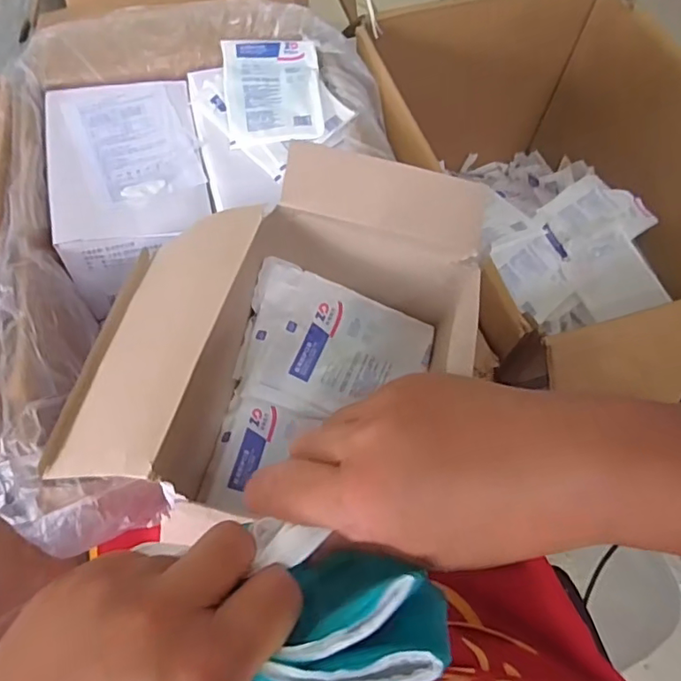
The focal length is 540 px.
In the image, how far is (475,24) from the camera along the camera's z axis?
1.103 m

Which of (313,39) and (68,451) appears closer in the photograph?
(68,451)

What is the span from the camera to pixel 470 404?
0.207 meters

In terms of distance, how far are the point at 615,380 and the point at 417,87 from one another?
94.3 centimetres

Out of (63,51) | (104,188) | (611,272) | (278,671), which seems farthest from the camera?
(611,272)

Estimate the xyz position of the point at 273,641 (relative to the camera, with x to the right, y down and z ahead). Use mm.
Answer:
(-23, 101, 182)

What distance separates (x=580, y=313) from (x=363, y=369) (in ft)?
1.520

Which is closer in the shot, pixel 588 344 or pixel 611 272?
pixel 588 344

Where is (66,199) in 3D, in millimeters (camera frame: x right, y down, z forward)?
(-338, -174, 660)

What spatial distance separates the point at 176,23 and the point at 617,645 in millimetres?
1025

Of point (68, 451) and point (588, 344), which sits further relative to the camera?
point (588, 344)

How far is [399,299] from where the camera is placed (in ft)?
1.888

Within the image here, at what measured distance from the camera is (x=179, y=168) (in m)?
0.710

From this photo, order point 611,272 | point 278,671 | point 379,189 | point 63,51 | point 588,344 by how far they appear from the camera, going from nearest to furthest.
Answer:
point 278,671 → point 379,189 → point 588,344 → point 63,51 → point 611,272

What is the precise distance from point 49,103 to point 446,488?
0.787 meters

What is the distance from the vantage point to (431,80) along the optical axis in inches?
49.11

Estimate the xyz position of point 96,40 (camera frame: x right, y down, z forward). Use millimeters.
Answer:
(-341, -418, 747)

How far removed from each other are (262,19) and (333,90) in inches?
5.60

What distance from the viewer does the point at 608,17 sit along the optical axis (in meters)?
0.915

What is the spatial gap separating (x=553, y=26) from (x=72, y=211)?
0.901 m

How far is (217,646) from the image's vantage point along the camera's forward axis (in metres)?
0.169

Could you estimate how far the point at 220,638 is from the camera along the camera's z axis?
171 mm

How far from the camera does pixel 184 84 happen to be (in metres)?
0.773
